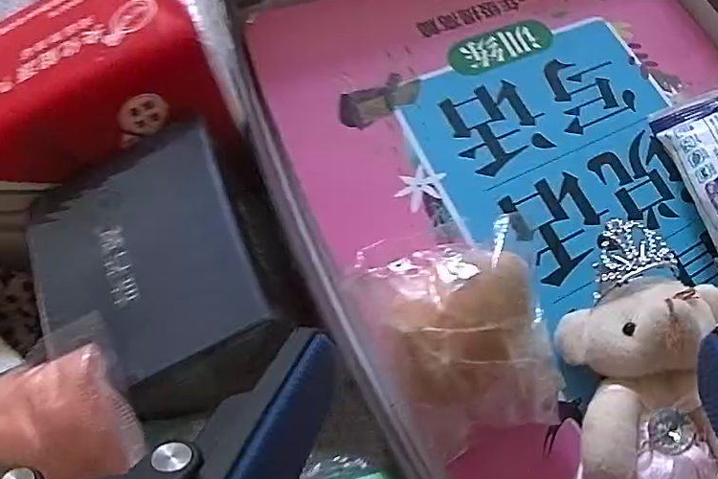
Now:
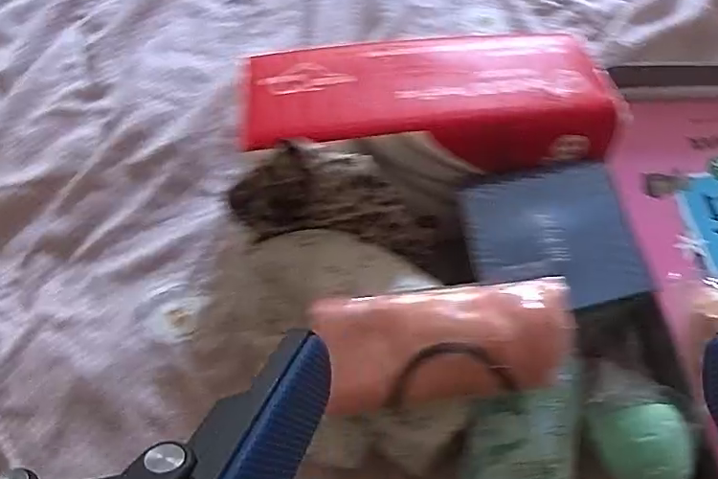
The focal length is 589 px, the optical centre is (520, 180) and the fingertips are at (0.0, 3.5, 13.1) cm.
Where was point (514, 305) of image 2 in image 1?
[39, 400]
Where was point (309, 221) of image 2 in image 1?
out of view
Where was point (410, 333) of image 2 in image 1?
out of view
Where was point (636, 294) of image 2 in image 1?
[247, 328]
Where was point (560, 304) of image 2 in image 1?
[89, 387]
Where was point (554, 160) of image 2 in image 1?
[142, 136]
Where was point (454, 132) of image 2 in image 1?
out of view
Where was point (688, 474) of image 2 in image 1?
out of view
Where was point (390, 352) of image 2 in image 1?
out of view
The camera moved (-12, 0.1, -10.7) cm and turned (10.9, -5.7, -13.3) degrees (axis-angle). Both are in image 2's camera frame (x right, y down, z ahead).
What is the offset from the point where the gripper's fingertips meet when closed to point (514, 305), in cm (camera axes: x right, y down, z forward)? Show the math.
In image 1: (39, 400)
Lens distortion: too large to triangulate
Depth by eye: about 21.1 cm
Right of the camera = (x - centre x) * depth / focal length = (514 - 520) * 21.1 / 589 = -0.2 cm
Down from the camera = (y - centre y) * depth / focal length = (305 - 180) * 21.1 / 589 = 4.5 cm
From the fingertips = (right, down, depth) - fingertips = (-0.2, 4.5, 21.1) - (0.0, 3.5, 13.1) = (-0.2, 1.0, 8.0) cm
Between the fingers? no
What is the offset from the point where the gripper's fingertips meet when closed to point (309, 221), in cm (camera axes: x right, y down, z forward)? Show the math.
In image 1: out of view, so can't triangulate
Depth by eye: about 21.9 cm
Right of the camera: about -8.2 cm
Down from the camera: about 1.6 cm
From the fingertips = (right, down, depth) - fingertips = (-8.2, 1.6, 21.9) - (0.0, 3.5, 13.1) = (-8.2, -1.9, 8.8) cm
Between the fingers? no
